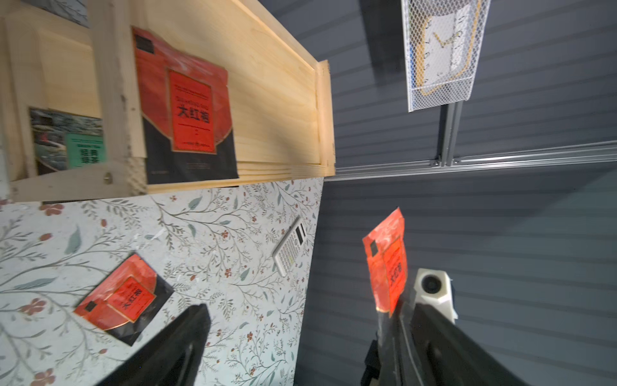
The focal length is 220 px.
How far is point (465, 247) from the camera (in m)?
0.649
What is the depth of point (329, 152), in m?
0.372
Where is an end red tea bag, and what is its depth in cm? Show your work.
Pixel: (120, 307)
Edge pixels: (103, 281), (148, 323)
Size in pixels = √((148 - 103)² + (323 - 281)²) = 62 px
Physical size ≈ 8.6 cm
Depth = focal length × physical size / size in pixels = 220 × 8.6 / 62 = 30.5 cm
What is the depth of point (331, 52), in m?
0.515
